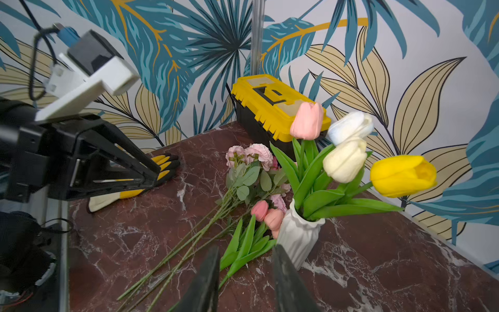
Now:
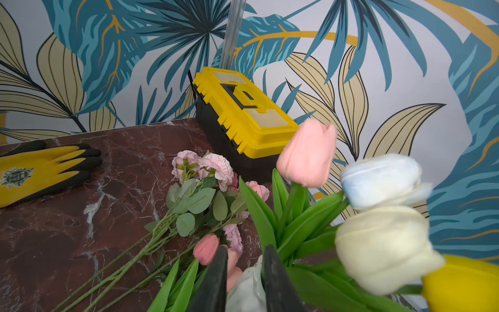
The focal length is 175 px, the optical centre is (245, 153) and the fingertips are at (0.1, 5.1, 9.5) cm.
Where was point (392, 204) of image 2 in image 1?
[351, 137]
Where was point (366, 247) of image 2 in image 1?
[332, 158]
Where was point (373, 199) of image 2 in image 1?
[342, 138]
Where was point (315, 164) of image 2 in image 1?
[308, 126]
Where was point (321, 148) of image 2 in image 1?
[308, 118]
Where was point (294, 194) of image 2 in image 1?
[304, 145]
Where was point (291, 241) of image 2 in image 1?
[307, 177]
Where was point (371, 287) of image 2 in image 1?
[338, 177]
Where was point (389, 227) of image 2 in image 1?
[343, 146]
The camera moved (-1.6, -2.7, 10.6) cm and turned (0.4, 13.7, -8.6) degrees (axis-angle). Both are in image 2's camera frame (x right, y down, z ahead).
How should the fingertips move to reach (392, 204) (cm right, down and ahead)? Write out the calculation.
Same point in image 1: (351, 137)
Lens distortion: small
Without the rotation = (351, 137) rotated by (-0.4, -13.7, 8.6) degrees = (301, 151)
Parallax in x = 301 - 392 = -91 px
Pixels from centre = 301 - 245 = 56 px
Depth = (focal length × move right - pixels from centre × move ahead) / parallax = (175 × (-1.6) - 56 × 10.6) / (-91) = (-280 - 593.6) / (-91) = -873.6 / (-91) = 9.6 cm
Right of the camera ≈ 8.1 cm
Down from the camera ≈ 2.6 cm
From the fingertips = (right, down, depth) - fingertips = (8.1, 2.6, 9.6) - (0.1, 5.1, 9.5) = (8.0, -2.5, 0.1) cm
If I closed now, would that point be between the fingertips? no
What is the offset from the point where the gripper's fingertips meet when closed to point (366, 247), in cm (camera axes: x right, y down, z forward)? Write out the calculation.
Same point in image 1: (332, 158)
Lens distortion: small
Without the rotation = (332, 158) rotated by (-0.4, -13.7, 8.6) degrees = (283, 168)
Parallax in x = 283 - 366 = -83 px
Pixels from centre = 283 - 245 = 38 px
Depth = (focal length × move right - pixels from centre × move ahead) / parallax = (175 × (-1.6) - 38 × 10.6) / (-83) = (-280 - 402.8) / (-83) = -682.8 / (-83) = 8.2 cm
Right of the camera ≈ 5.7 cm
Down from the camera ≈ 4.1 cm
From the fingertips = (right, down, depth) - fingertips = (5.7, 4.1, 8.2) - (0.1, 5.1, 9.5) = (5.6, -1.0, -1.3) cm
If I closed now, would that point be between the fingertips? no
